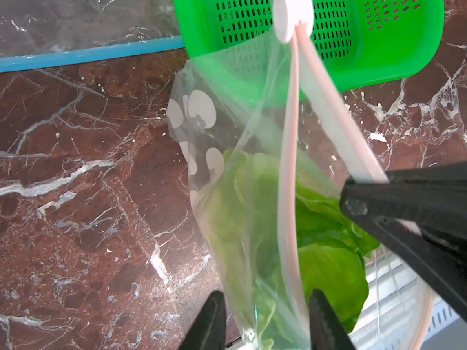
Question: From the jaws, how far left or right is the green basket at (428, 24) (inches)? No need to be exact. Digits only. Positive means left.
Answer: -7

Question: Give the end-effector-frame move to the white slider at (292, 13), all three parts. (in inches) No need to be exact. Digits only. Count left and down and forward as positive.
Answer: (+0, -3, +1)

Question: The green basket at (428, 24) — how far ahead of the fingertips along the approach axis (inches)? No need to be exact. Digits only.
Answer: 10

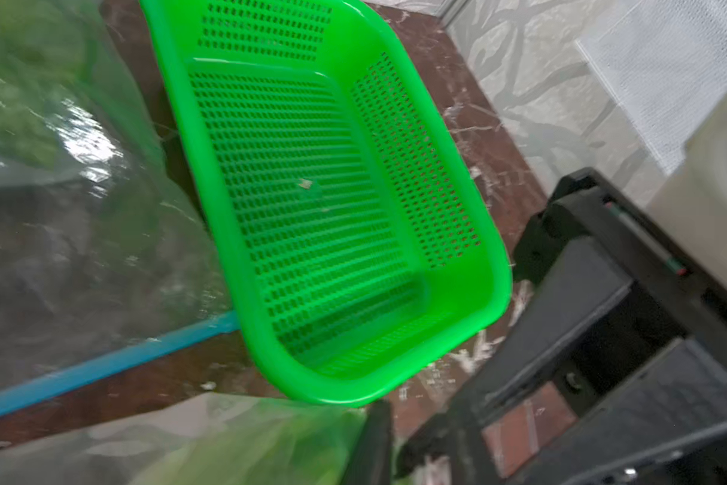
Question: From the jaws, how far left or right is the green basket at (299, 181) (inches)? No need to be exact. Digits only. Use signs: + is left.
Answer: +5

Question: The green basket at (299, 181) — how far ahead of the fingertips along the approach axis (inches)? No need to be exact. Digits only.
Answer: 12

